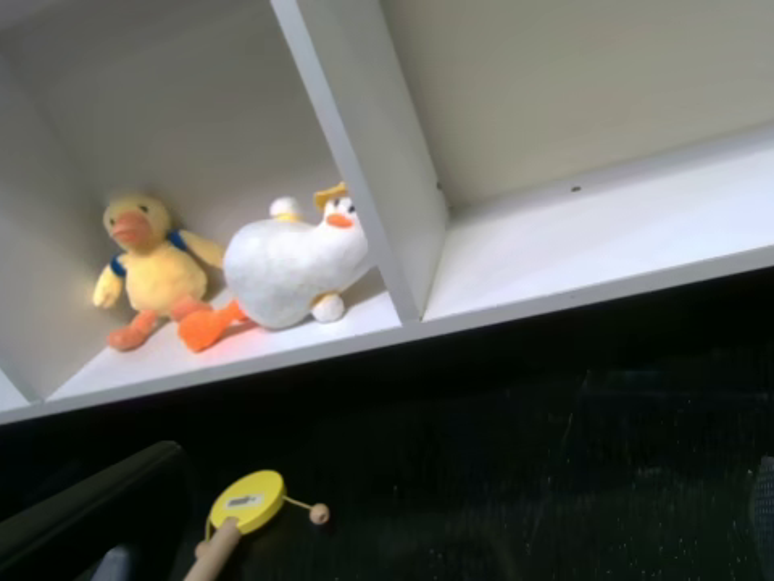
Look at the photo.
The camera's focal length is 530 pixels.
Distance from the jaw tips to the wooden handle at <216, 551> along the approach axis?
12.8 cm from the fingertips.
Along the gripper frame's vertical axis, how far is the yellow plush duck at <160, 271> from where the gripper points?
It's 12.0 cm down in the gripper's frame.
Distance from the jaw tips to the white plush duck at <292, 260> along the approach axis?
23.7 cm from the fingertips.
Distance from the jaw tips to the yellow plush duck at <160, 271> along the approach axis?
32.4 cm from the fingertips.
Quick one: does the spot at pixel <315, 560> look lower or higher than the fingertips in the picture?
The spot at pixel <315, 560> is lower in the picture.
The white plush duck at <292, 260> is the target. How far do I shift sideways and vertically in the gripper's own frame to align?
It's 10.2 cm left and 6.9 cm down.
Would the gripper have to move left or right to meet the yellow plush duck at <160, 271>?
Going by the photo, left.
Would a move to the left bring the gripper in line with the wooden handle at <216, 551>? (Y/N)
Y
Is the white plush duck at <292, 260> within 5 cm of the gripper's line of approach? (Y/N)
N
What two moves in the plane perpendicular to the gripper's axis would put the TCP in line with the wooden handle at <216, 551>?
It's 13.7 cm left and 20.9 cm down in the gripper's frame.
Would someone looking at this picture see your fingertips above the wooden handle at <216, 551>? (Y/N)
Y.
